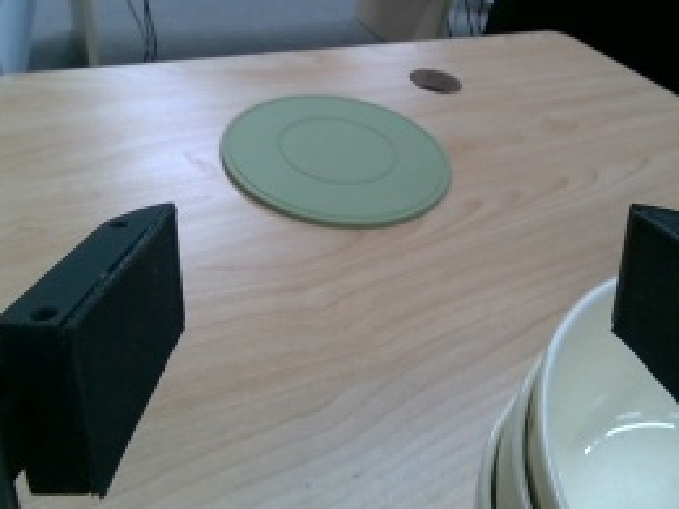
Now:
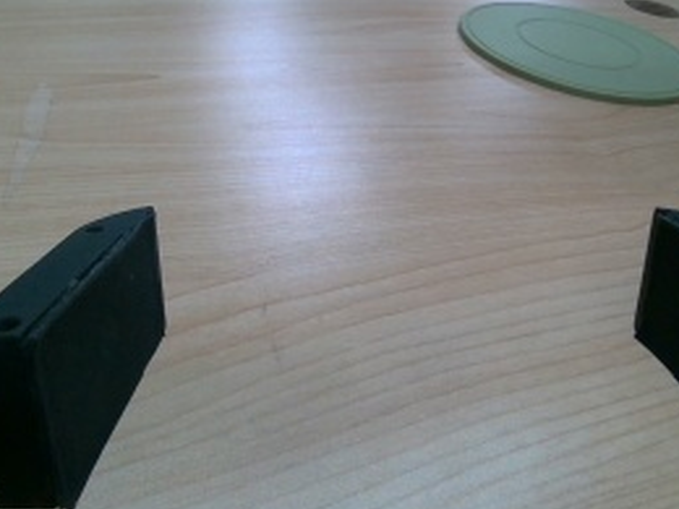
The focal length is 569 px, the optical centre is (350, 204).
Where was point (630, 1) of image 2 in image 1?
[416, 73]
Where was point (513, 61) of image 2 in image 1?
[260, 189]
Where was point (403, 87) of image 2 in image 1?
hidden
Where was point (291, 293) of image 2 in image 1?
out of view
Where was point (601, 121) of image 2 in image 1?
[332, 258]
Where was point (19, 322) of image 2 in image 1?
on the gripper
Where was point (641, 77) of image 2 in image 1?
[388, 190]
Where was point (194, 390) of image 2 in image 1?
out of view
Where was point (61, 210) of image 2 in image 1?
out of view
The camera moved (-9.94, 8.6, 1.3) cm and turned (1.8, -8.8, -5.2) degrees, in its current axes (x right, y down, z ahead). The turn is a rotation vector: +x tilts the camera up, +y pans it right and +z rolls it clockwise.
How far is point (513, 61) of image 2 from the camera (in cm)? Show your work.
Match in image 1: (260, 189)
Lens distortion: small
With the camera's turn undone = (260, 189) rotated by (-1.8, 8.8, 5.2) degrees = (349, 203)
Parallax in x = 349 - 513 = -164 px
Pixels from centre = 349 - 350 = -1 px
Depth = (focal length * move right - pixels from centre * move ahead) / parallax = (569 * (-9.94) - (-1) * 1.3) / (-164) = (-5655.86 - (-1.3)) / (-164) = -5654.56 / (-164) = 34.5 cm
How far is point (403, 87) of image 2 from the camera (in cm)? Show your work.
Match in image 1: hidden, so can't triangulate
Depth: about 30.8 cm
